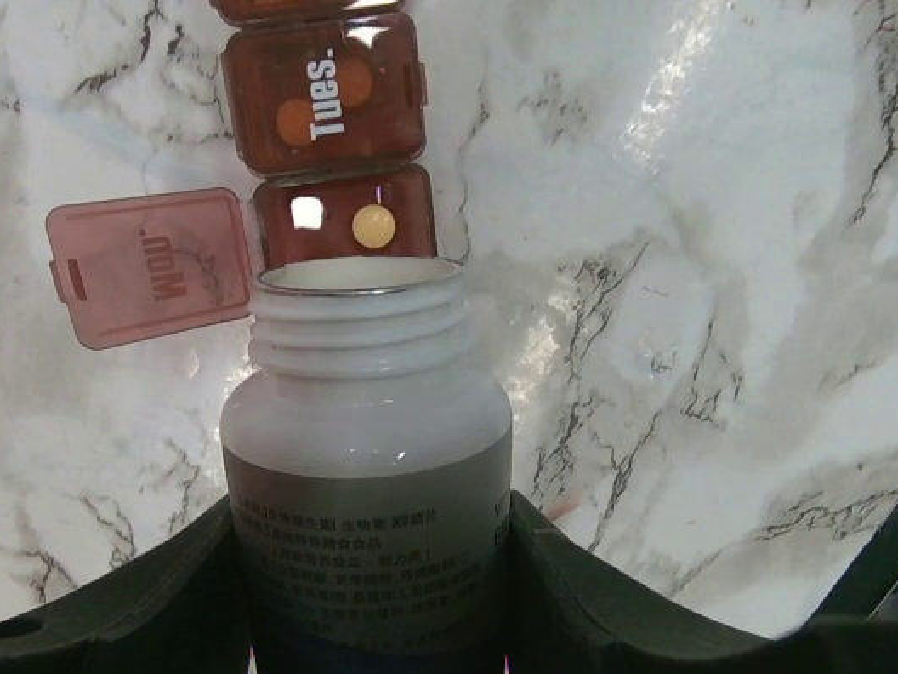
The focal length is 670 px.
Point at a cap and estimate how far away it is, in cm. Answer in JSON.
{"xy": [147, 268], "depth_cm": 13.4}
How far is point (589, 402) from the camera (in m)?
0.18
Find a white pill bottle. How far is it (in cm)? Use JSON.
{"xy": [366, 438], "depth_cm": 9.4}
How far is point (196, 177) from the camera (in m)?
0.16
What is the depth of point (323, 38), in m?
0.13
